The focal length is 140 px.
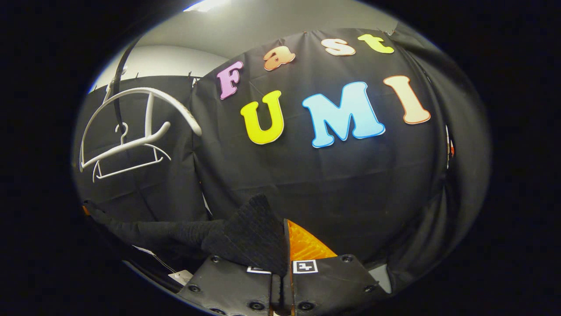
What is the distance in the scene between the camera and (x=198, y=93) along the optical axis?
40.17 inches

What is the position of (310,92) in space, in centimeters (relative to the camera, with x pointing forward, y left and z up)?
(62.4, -14.6, 39.8)

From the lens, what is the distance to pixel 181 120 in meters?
1.051

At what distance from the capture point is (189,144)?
105.8 centimetres

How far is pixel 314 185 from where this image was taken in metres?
0.640

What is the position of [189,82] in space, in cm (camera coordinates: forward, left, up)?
(102.0, 97.7, 95.6)

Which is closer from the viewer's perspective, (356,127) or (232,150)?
(356,127)

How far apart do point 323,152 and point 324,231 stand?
458 millimetres

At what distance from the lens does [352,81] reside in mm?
515

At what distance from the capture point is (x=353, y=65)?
1.621 feet

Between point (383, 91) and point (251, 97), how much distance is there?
2.487 feet

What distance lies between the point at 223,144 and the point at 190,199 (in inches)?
25.49

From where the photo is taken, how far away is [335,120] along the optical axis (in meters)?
0.580

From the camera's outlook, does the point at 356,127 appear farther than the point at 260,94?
No

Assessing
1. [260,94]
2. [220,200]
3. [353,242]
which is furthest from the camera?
[220,200]

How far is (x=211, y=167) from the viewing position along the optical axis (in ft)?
3.175

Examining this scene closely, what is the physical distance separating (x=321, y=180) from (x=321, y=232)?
1.071 ft

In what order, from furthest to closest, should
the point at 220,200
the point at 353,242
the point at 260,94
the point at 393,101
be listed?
the point at 220,200 → the point at 260,94 → the point at 353,242 → the point at 393,101

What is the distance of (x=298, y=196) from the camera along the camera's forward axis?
26.76 inches

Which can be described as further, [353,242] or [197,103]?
[197,103]

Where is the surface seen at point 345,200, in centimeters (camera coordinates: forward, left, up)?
(57.4, -29.0, -20.3)

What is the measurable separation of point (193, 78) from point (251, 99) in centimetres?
98.1

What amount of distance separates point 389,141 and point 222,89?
1.179 meters
